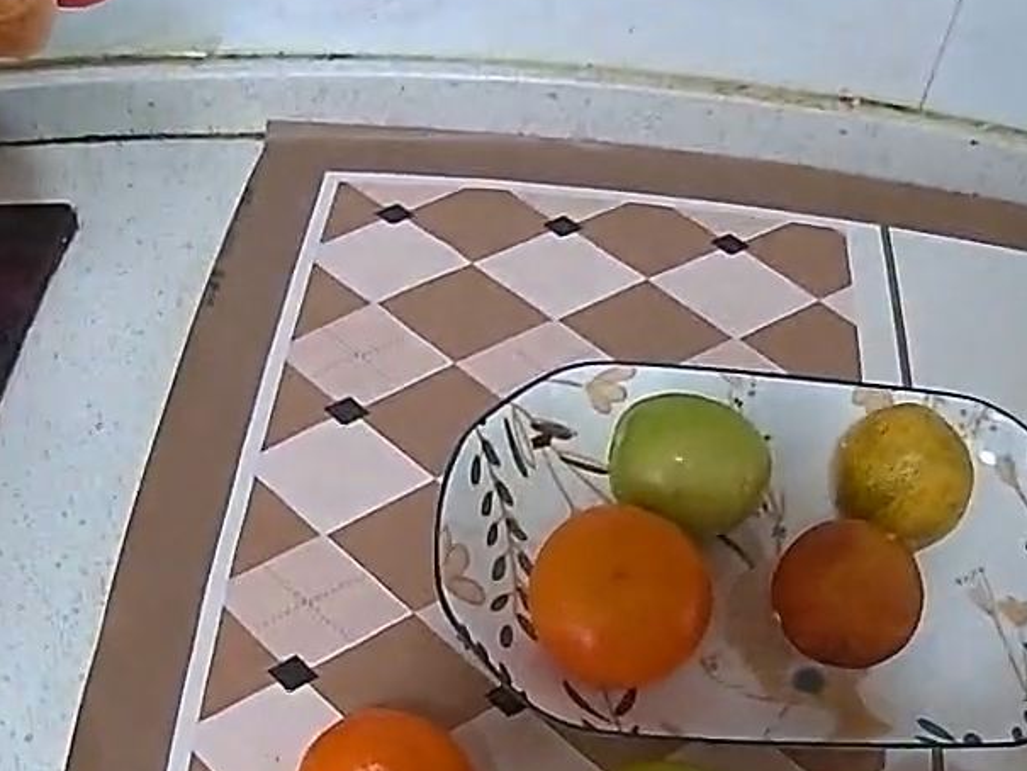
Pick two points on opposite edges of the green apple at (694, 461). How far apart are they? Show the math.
True size ≈ 6.0 cm
Edge pixels: (617, 425), (764, 495)
Apparent size = √((764 - 617)² + (495 - 425)²) = 163 px
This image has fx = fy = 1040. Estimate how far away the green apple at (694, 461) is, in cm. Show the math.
Depth = focal length × true size / apparent size = 1040 × 6.0 / 163 = 38.3 cm
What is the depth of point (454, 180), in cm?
50.8
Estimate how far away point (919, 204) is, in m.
0.516
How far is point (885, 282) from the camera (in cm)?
48.9
